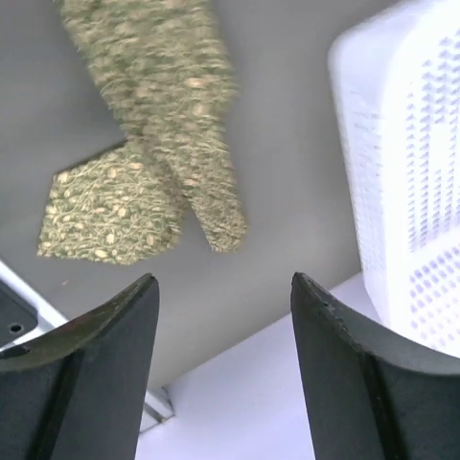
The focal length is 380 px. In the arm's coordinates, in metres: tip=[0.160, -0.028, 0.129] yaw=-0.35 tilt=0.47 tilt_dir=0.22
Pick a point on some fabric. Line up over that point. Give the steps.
Fabric: at (153, 53)
Going straight down, the gripper lands at: (151, 159)
Error right in the image ~ 0.008 m
Error up in the image ~ 0.063 m
Image right, in the arm's axes = (cos(yaw), sin(yaw)) = (cos(-0.35), sin(-0.35)) = (0.939, -0.343)
Image up, in the arm's axes = (-sin(yaw), cos(yaw)) = (0.343, 0.939)
Move = error right * image right + error up * image up = 0.008 * (0.939, -0.343) + 0.063 * (0.343, 0.939) = (0.029, 0.056) m
Goal = tip + move = (0.160, -0.028) + (0.029, 0.056) = (0.189, 0.028) m
Distance to move = sqrt(0.029**2 + 0.056**2) = 0.063 m
Lined up to begin with (within 0.02 m)? 0.063 >= 0.02, so no
